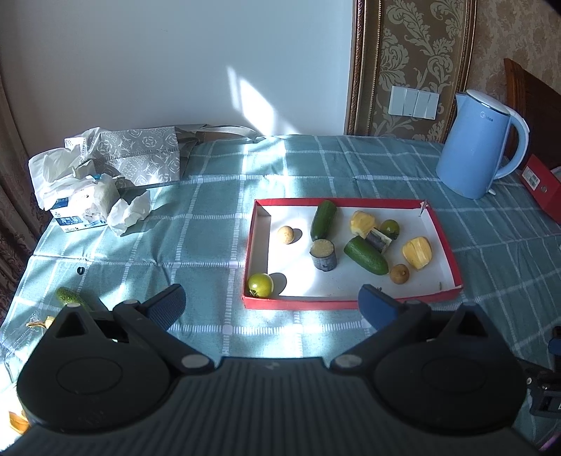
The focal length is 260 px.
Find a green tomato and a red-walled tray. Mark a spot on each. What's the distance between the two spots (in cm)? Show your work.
Green tomato: at (259, 284), depth: about 32.1 cm
Red-walled tray: at (302, 287), depth: about 35.0 cm
Difference across the image: about 5.9 cm
Depth difference = 35.0 - 32.1 = 2.9 cm
Total distance = sqrt(difference across the image^2 + depth difference^2) = sqrt(5.9^2 + 2.9^2) = 6.6 cm
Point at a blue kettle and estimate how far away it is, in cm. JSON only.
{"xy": [468, 168], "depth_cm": 45.2}
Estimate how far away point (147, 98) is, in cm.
68.7
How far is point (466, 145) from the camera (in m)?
0.44
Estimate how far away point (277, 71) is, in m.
0.66
